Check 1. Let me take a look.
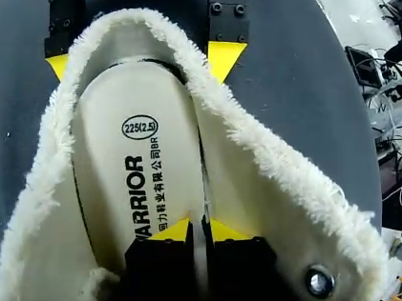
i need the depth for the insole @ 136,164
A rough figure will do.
9 cm from the camera.
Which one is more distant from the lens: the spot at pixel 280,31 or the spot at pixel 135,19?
The farther one is the spot at pixel 280,31.
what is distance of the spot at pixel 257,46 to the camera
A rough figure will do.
I'd say 13 cm.
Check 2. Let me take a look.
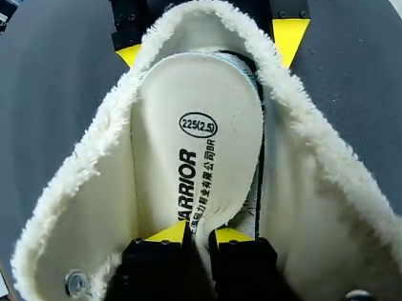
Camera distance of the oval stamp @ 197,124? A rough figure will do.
8 cm from the camera.
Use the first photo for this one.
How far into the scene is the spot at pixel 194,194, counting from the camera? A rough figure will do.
Somewhere near 10 cm.
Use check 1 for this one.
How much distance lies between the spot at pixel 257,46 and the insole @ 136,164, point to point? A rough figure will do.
I'd say 12 cm.
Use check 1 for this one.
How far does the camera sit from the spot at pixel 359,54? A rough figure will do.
Around 67 cm.
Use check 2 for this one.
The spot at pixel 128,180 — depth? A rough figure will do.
8 cm, roughly.
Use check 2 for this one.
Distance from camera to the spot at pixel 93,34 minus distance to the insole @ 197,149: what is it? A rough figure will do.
7 cm.
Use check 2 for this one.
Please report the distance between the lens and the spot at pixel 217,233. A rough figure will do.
8 cm or so.
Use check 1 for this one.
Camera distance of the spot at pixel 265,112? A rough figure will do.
Maybe 13 cm.
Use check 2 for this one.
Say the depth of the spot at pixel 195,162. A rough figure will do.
It's roughly 9 cm from the lens.
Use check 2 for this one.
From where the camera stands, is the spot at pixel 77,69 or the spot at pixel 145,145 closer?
The spot at pixel 145,145 is nearer.
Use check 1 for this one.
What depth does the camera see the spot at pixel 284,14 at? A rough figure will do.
It's 14 cm away.
